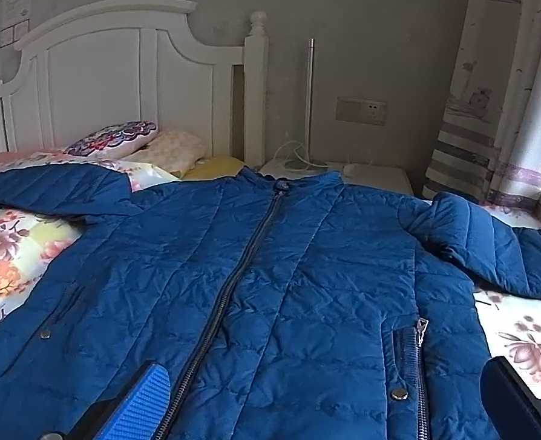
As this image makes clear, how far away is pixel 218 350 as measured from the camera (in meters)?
0.328

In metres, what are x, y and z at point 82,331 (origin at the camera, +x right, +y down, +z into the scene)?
(-0.195, 0.106, 0.335)

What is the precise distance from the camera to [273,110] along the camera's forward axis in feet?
4.530

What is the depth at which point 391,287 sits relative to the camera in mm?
403

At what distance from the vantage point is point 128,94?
4.722 feet

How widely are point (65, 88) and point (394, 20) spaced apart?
1.431m

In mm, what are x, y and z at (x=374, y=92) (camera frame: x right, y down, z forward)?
(366, -476, 1282)

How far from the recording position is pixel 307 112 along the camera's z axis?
134.6 centimetres

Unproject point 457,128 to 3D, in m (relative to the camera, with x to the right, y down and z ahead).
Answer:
(0.540, -0.283, 0.984)

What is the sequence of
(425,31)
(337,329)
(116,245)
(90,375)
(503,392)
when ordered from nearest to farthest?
(503,392)
(90,375)
(337,329)
(116,245)
(425,31)

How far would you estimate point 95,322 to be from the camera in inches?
13.75

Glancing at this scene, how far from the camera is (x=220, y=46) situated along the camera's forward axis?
1.300 meters

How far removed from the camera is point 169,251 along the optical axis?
0.495 m

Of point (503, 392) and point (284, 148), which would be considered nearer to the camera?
point (503, 392)

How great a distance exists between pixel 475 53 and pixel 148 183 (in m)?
0.944

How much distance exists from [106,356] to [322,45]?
1.255m

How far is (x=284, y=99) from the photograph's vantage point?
4.447 feet

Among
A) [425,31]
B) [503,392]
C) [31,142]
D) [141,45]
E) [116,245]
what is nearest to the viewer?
[503,392]

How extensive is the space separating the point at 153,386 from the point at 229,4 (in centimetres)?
145.7

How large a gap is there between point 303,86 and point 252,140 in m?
0.279

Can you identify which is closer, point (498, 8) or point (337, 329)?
point (337, 329)

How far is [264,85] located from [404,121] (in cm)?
53.6
